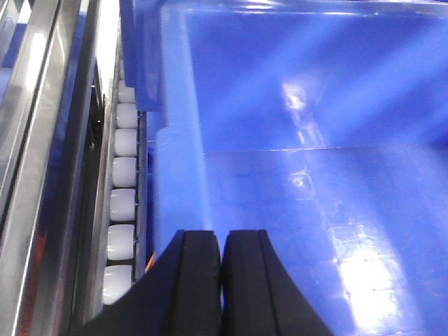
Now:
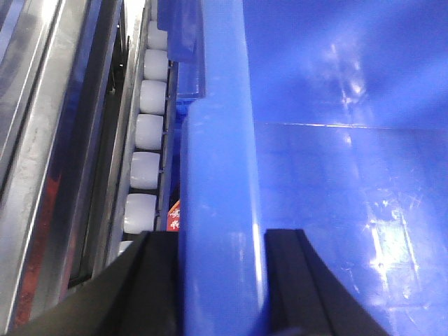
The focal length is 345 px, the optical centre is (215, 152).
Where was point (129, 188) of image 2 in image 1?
[110, 221]
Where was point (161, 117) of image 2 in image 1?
[134, 159]
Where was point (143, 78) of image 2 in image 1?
[117, 127]
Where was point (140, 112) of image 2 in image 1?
[115, 156]
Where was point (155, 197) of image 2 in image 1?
[132, 226]
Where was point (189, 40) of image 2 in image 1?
[146, 93]
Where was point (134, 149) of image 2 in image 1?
[112, 188]
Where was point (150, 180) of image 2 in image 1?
[128, 212]
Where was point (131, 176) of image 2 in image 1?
[111, 210]
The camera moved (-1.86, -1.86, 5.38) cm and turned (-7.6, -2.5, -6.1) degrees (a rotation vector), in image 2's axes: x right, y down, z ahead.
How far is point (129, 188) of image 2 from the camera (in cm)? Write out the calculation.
In image 1: (110, 221)
Lens distortion: small
Corrected for the turn = (110, 221) rotated by (7.6, 2.5, 6.1) degrees = (124, 164)
Shift in y = 164 - 188 = -24 px
Pixels from centre = 164 - 152 = 12 px
Depth = (focal length * move down - pixels from centre * move ahead) / shift = (345 * (-1.86) - 12 * 5.38) / (-24) = (-641.7 - 64.56) / (-24) = -706.26 / (-24) = 29.4 cm
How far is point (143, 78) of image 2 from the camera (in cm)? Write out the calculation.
In image 1: (117, 127)
Lens distortion: small
Corrected for the turn = (117, 127) rotated by (7.6, 2.5, 6.1) degrees = (137, 71)
Shift in y = 71 - 78 = -7 px, too small to triangulate
Depth ≈ 33.6 cm
